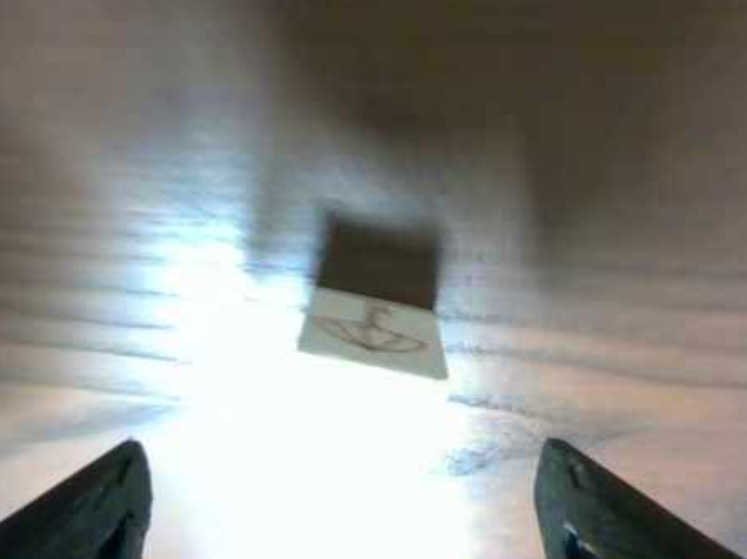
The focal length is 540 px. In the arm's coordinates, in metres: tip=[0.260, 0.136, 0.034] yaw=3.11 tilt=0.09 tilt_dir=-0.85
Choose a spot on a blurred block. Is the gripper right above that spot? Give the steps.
Blurred block: pixel (373, 330)
Spot straight below the gripper: (346, 359)
Offset right in the image ≈ 0.007 m
Offset up in the image ≈ 0.013 m
Image right, in the arm's axes = (cos(yaw), sin(yaw)) = (cos(3.11), sin(3.11)) = (-1.000, 0.032)
Image up, in the arm's axes = (-sin(yaw), cos(yaw)) = (-0.032, -1.000)
Move = offset right × image right + offset up × image up = 0.007 × (-1.000, 0.032) + 0.013 × (-0.032, -1.000) = (-0.007, -0.013) m
Target = tip + move = (0.260, 0.136) + (-0.007, -0.013) = (0.253, 0.123) m
Distance to move = √((-0.007)² + (-0.013)²) = 0.015 m
Lined up (within 0.02 m)? 0.015 < 0.02, so yes
